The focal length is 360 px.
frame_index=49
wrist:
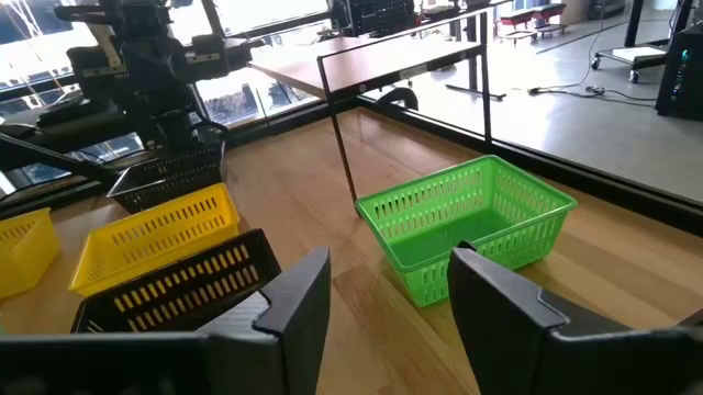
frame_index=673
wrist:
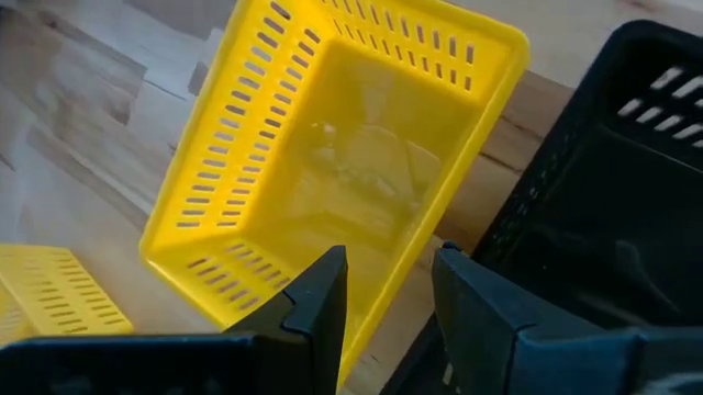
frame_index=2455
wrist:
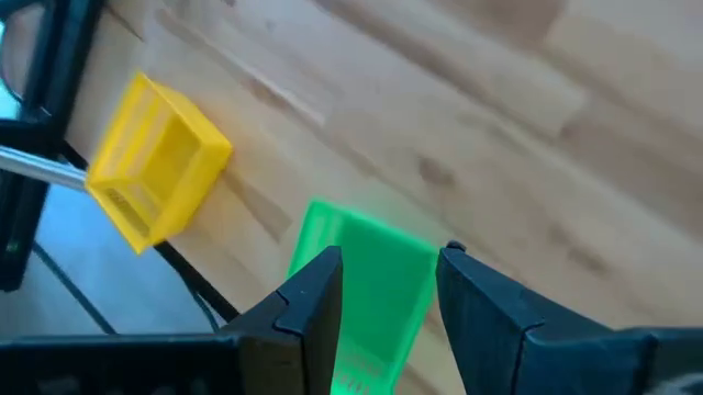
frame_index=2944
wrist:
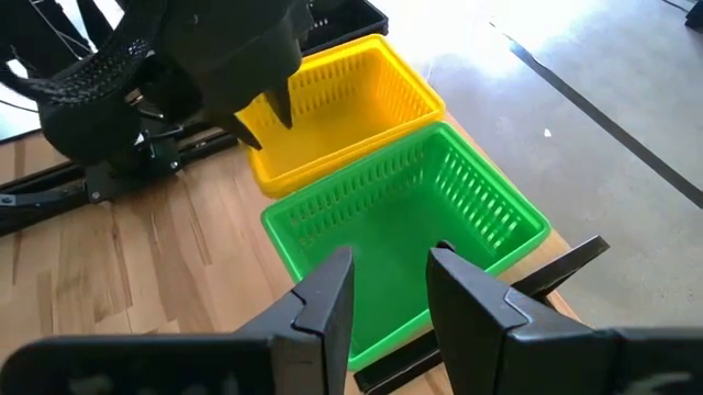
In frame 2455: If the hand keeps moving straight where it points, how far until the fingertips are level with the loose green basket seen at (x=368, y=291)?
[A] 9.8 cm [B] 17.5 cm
B
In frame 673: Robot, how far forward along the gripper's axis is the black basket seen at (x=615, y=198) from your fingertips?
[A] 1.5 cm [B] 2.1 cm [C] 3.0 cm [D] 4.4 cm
D
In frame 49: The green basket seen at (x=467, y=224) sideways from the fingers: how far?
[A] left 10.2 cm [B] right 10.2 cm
B
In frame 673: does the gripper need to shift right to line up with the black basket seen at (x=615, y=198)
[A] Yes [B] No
A
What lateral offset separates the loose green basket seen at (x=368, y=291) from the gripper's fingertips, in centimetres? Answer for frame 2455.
Left 0.2 cm
